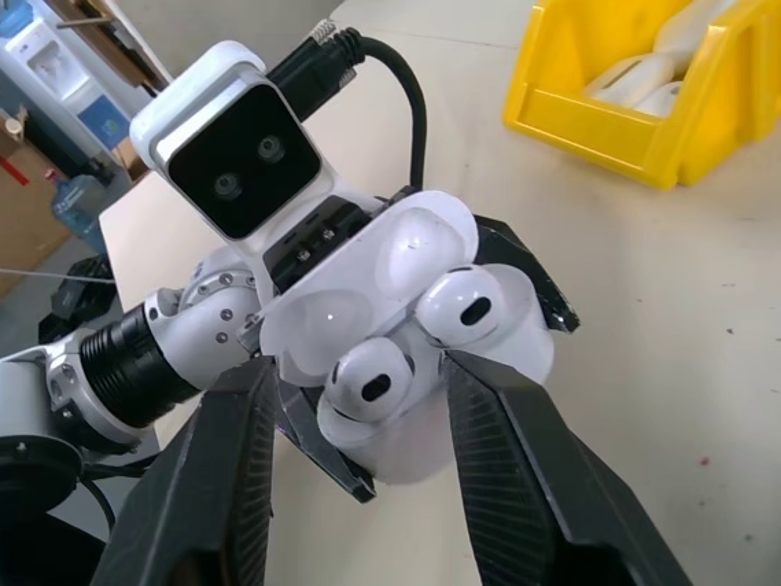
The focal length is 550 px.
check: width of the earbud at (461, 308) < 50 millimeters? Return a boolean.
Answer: True
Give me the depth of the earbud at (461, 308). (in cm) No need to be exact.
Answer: 12 centimeters
